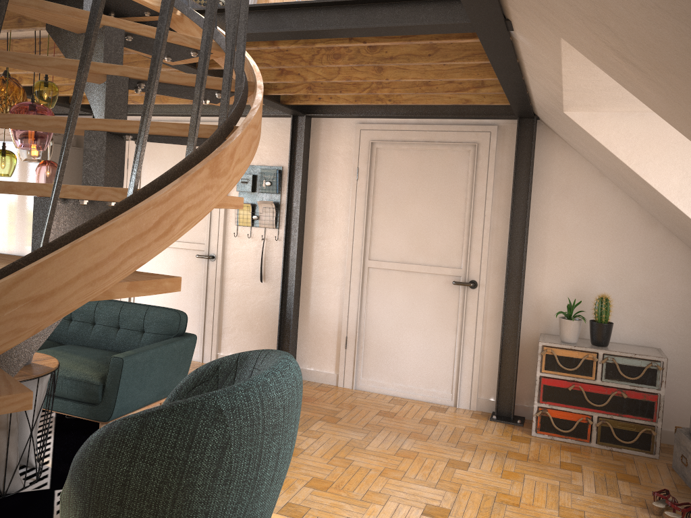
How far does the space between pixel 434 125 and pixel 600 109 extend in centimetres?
178

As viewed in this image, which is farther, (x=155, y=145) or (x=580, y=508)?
(x=155, y=145)

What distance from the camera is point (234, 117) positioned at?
1953mm

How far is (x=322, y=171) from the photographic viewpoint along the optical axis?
17.4ft

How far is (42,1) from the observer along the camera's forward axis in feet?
7.26

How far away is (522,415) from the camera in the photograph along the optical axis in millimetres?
4724

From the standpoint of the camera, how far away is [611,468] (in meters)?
3.86

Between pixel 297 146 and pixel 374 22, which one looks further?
pixel 297 146

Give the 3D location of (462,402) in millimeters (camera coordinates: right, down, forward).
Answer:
(954, 1376, 4872)

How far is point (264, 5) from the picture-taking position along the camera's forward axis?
2833mm

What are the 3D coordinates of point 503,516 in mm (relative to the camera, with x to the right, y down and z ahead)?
(830, 1484, 3137)

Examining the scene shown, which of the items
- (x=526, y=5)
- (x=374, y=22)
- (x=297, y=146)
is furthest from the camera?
(x=297, y=146)

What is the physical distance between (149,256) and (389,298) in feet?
12.3

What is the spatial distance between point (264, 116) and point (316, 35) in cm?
266

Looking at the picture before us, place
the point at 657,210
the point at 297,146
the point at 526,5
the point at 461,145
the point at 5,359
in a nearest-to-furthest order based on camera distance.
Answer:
the point at 5,359 < the point at 526,5 < the point at 657,210 < the point at 461,145 < the point at 297,146

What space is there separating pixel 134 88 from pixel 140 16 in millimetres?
781

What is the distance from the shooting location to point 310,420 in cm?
437

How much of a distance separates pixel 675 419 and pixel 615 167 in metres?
2.01

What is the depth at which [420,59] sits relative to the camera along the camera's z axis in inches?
129

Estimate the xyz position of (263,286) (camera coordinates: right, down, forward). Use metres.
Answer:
(-0.76, 0.49, 5.53)

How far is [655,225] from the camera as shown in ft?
14.4

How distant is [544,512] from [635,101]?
221cm

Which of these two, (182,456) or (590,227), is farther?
(590,227)
